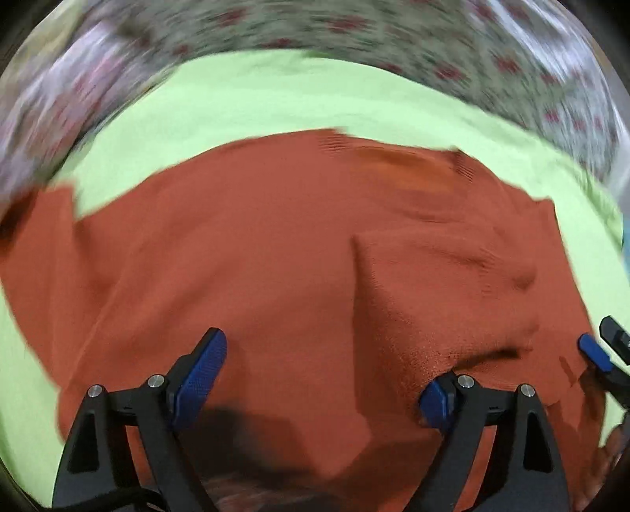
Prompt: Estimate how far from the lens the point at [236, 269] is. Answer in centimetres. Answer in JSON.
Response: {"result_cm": 13.3}

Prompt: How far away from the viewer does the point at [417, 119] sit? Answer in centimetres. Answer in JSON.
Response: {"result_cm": 22.7}

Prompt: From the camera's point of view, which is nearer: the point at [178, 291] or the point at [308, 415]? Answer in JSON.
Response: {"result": "point at [308, 415]"}

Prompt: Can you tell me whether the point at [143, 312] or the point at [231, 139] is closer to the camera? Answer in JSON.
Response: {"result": "point at [143, 312]"}

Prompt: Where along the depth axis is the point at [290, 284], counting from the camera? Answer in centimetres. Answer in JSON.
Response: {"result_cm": 13.0}

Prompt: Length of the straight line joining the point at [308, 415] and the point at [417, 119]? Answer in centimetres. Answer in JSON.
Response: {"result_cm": 29.9}

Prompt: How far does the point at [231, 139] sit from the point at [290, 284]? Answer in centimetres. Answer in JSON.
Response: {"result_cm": 16.3}

